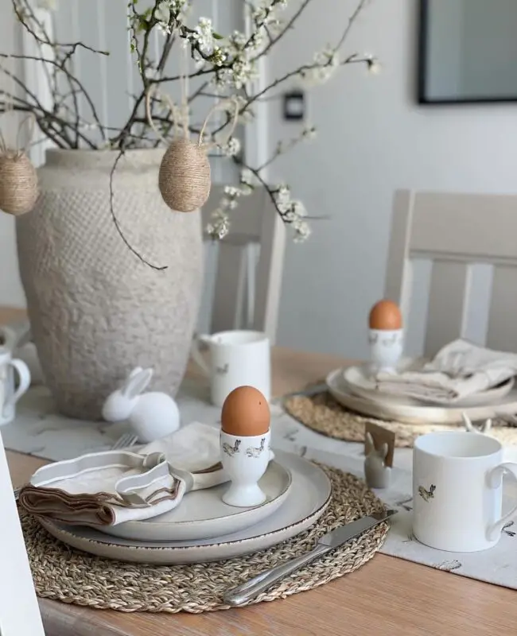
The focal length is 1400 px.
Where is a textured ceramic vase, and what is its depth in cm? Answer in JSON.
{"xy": [107, 276], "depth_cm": 171.4}
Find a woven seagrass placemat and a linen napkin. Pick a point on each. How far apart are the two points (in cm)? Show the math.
Woven seagrass placemat: at (202, 579), depth ≈ 130.6 cm
Linen napkin: at (127, 479), depth ≈ 141.0 cm
Offset across the image ≈ 11.4 cm
Depth offset = 141.0 - 130.6 = 10.4 cm
Total distance = sqrt(offset across the image^2 + depth offset^2) = sqrt(11.4^2 + 10.4^2) = 15.4 cm
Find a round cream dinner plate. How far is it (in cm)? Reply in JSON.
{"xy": [223, 546], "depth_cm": 132.2}
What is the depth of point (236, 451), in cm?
139.0
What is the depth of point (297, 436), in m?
1.722
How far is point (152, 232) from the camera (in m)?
1.719
